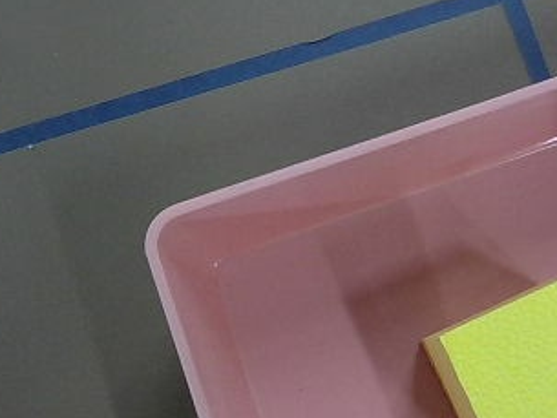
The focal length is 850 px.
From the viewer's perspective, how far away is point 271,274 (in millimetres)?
390

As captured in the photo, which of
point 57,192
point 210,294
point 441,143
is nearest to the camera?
point 441,143

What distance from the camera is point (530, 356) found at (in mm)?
319

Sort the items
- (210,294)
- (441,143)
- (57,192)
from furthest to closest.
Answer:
(57,192) > (210,294) > (441,143)

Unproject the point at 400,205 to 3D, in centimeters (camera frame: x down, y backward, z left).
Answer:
(-0.2, -39.3, -5.7)

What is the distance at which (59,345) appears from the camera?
396mm

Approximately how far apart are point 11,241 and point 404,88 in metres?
0.201

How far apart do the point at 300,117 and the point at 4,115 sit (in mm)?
144

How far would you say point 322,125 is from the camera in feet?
1.329

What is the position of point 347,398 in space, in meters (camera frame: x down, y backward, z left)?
(0.085, -0.380, -0.031)

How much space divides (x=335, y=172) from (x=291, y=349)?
0.109m

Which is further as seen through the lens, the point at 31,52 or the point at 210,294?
the point at 31,52

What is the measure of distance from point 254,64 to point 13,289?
0.512ft

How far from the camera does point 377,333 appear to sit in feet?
1.261

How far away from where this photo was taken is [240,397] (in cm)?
35.3

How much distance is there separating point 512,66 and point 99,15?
0.666ft

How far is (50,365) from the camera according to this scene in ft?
1.295

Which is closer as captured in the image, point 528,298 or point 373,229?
point 528,298

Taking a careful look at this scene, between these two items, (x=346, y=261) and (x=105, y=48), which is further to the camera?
(x=105, y=48)

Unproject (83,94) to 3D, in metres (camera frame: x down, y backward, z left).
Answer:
(-0.056, -0.413, 0.095)

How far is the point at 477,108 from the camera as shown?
298 millimetres

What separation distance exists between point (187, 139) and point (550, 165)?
172 mm

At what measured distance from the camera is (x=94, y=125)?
0.410m
